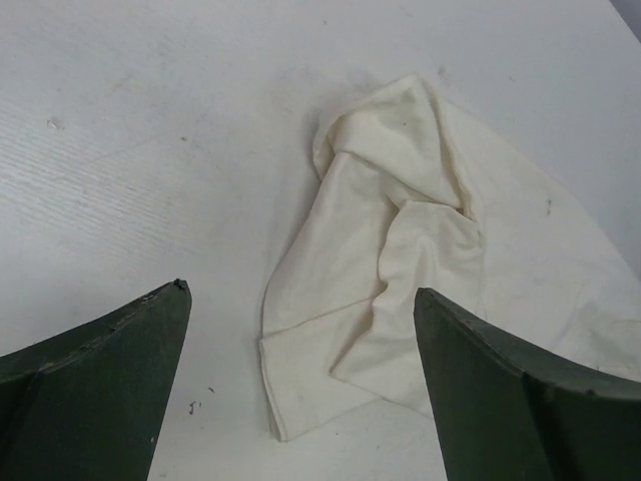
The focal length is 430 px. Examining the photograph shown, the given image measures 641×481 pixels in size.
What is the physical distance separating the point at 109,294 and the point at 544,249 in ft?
1.457

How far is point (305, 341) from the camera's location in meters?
0.326

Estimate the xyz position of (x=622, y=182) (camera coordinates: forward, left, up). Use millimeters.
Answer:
(584, -406, 77)

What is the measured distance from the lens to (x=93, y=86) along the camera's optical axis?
0.829 ft

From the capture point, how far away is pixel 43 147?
0.239 metres

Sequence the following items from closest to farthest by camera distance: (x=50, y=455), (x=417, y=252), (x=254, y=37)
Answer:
(x=50, y=455) → (x=254, y=37) → (x=417, y=252)

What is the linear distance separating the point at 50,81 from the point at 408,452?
38.8cm

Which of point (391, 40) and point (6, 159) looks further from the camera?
point (391, 40)

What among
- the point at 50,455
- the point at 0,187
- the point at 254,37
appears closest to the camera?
the point at 50,455

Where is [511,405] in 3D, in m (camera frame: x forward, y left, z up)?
(0.077, -0.034, -0.029)

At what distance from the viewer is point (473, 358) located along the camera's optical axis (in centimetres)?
9.5

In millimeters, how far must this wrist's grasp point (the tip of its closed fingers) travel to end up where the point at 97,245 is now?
163

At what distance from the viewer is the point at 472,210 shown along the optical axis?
1.374ft

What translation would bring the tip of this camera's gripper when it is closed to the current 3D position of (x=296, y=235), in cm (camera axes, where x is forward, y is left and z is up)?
(17.5, 1.0, 2.2)

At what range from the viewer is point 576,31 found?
20.66 inches

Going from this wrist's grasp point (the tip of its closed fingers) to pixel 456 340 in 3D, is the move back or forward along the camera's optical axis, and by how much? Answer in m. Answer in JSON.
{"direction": "back", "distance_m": 0.043}

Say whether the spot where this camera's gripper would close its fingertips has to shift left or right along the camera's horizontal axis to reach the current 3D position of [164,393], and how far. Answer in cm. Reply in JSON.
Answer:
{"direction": "left", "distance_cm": 4.0}

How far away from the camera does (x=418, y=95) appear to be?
326mm

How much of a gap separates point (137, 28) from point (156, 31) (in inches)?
0.45

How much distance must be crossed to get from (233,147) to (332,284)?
12.6cm

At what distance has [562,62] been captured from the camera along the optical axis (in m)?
0.508

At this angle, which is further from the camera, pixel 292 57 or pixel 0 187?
pixel 292 57

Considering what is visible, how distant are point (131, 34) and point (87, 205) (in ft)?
0.357

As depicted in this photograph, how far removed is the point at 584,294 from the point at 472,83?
0.985 feet

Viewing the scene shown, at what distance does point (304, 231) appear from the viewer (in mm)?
327

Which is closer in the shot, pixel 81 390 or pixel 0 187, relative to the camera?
pixel 81 390

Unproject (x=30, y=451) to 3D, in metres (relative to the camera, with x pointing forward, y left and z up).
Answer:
(0.069, 0.047, -0.034)
